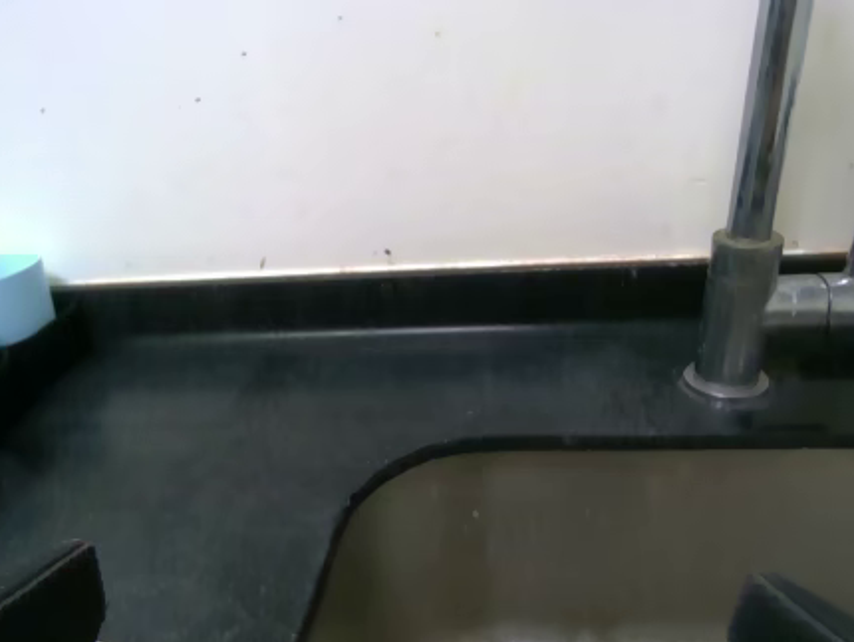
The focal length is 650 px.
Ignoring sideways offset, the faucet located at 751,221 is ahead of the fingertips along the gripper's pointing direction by 11.4 in.
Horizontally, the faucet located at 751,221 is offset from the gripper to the right.
